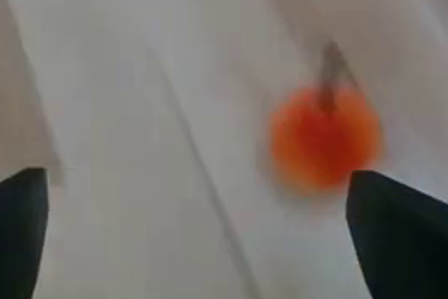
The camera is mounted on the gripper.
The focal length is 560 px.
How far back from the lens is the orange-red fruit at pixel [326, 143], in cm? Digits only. 16.9
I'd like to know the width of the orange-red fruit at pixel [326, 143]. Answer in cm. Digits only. 3.2
